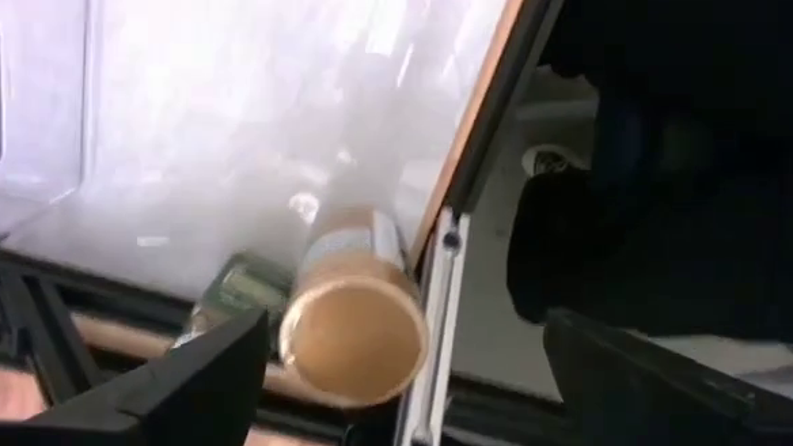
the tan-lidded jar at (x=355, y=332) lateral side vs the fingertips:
left
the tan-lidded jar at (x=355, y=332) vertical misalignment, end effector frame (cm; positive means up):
-2.9
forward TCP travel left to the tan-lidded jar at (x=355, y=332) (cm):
4.7
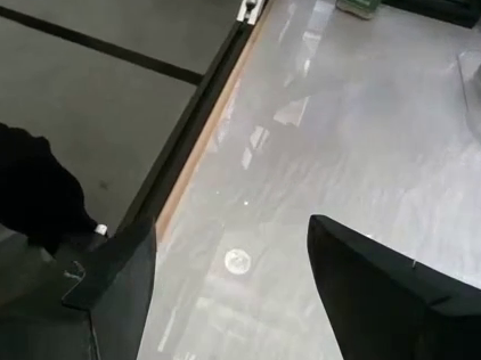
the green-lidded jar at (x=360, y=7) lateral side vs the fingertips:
right
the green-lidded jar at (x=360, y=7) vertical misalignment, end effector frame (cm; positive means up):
+8.2
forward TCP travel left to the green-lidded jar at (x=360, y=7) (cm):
33.0
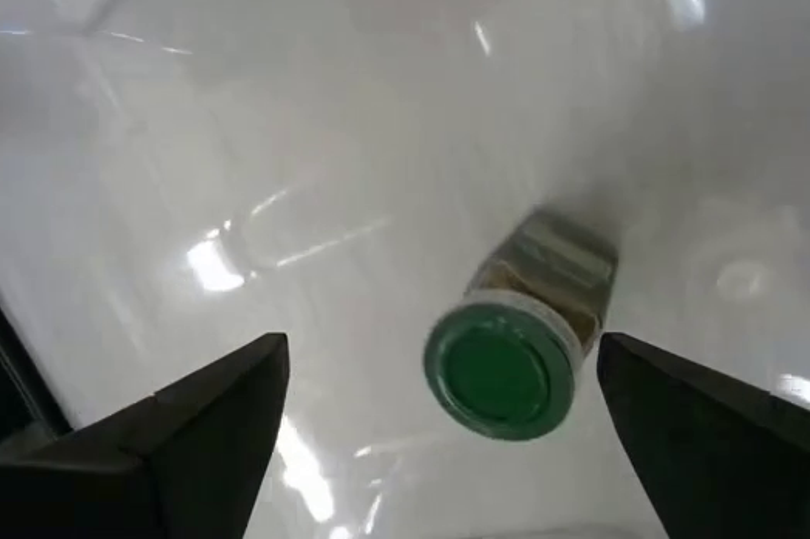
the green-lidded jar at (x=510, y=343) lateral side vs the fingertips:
right
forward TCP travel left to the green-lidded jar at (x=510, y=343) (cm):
2.3
